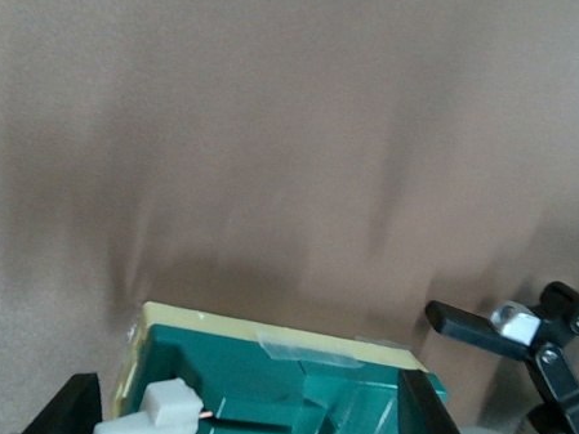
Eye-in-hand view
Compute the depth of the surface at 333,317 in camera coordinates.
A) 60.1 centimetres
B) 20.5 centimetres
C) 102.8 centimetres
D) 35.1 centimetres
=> B
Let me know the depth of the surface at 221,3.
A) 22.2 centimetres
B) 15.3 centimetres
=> B
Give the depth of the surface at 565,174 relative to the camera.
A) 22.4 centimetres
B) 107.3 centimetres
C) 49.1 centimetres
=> A
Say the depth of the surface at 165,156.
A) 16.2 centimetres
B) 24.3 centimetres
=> A
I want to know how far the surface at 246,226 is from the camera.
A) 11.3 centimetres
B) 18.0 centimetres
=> B
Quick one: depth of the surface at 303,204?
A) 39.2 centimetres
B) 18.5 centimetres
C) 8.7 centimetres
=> B
